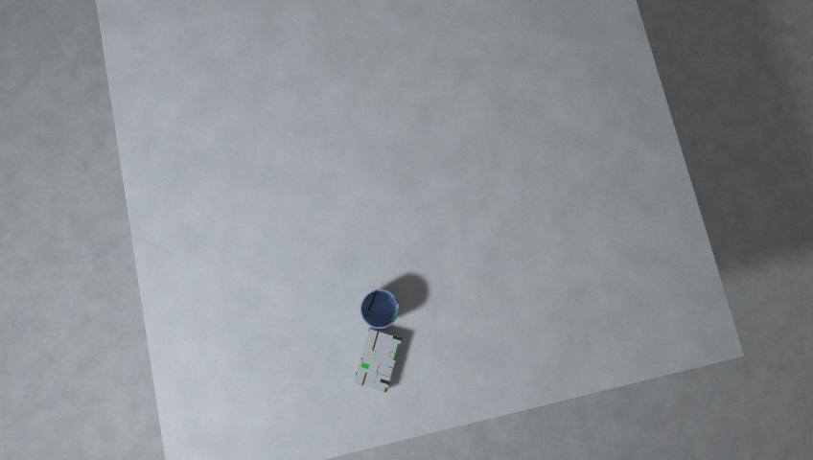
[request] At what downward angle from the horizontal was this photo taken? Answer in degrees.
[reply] 82 degrees.
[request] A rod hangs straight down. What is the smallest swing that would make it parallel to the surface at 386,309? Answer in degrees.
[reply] 90 degrees.
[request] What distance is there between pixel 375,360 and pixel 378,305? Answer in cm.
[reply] 9.3cm.
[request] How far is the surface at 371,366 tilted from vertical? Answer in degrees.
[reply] 90 degrees.
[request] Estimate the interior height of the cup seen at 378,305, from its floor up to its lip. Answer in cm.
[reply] 5.5cm.
